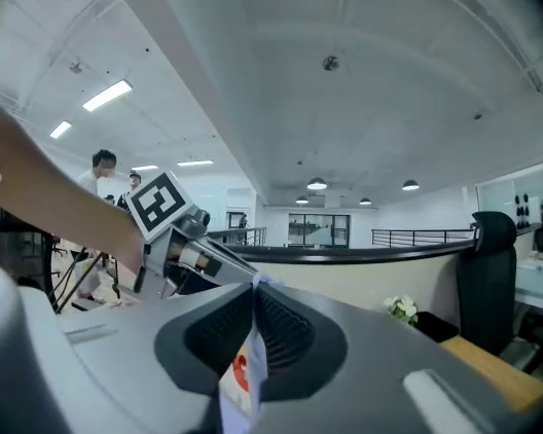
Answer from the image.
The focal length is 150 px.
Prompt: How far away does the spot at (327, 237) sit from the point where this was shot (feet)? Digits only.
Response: 21.1

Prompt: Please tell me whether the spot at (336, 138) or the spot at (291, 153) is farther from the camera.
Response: spot at (291, 153)

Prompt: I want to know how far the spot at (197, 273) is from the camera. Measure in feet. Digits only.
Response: 0.5

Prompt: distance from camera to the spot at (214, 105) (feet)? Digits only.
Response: 3.8

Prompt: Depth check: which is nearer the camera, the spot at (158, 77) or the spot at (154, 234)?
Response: spot at (154, 234)

